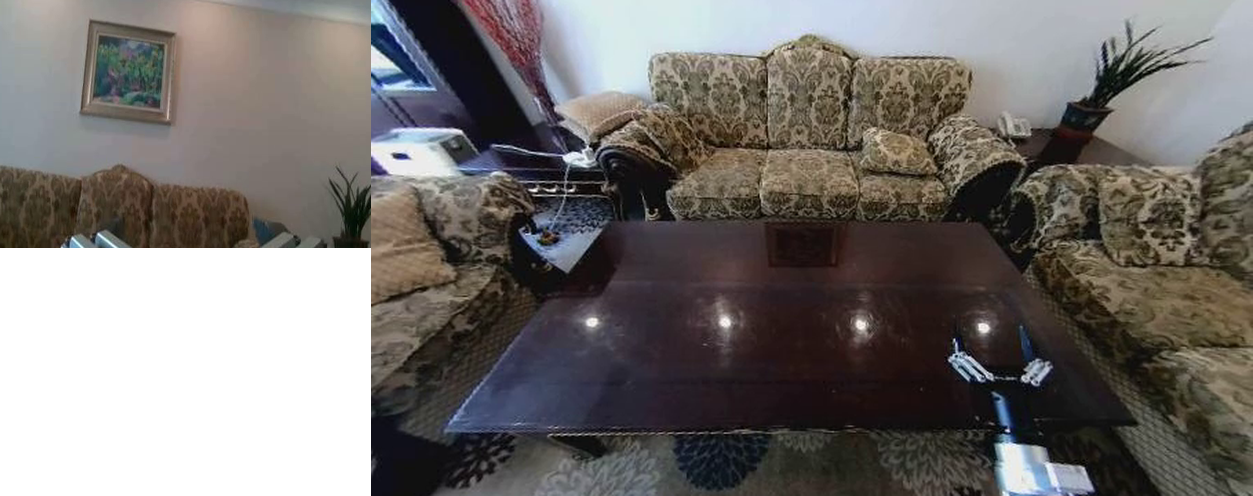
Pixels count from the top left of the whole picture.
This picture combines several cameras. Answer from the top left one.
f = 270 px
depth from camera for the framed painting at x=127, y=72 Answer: 237.7 cm
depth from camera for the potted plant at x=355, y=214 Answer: 213.4 cm
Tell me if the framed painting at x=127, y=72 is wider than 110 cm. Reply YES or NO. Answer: NO
